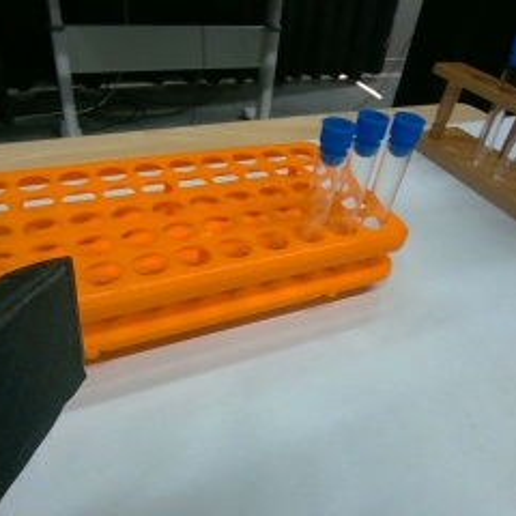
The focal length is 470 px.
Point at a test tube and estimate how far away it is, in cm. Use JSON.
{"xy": [407, 123], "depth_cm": 23.3}
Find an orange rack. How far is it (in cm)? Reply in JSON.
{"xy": [175, 226], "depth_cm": 25.8}
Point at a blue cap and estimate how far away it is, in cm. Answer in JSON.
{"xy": [373, 121], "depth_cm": 22.7}
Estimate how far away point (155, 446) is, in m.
0.21
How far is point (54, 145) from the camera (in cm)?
44.8
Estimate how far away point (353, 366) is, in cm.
25.7
